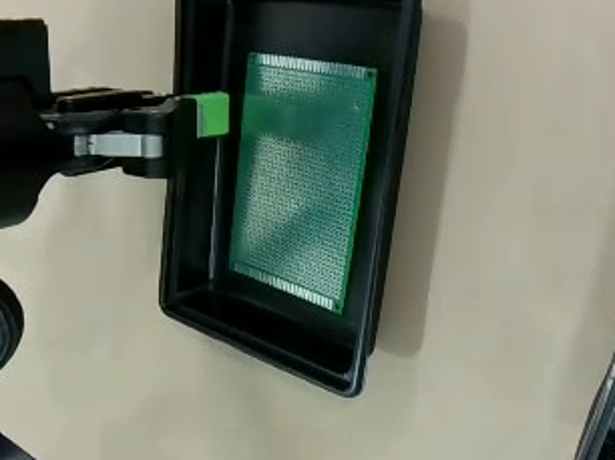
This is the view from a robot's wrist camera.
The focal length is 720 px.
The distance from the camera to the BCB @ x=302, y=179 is 35.3 cm.
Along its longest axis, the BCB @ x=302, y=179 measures 11.9 cm.
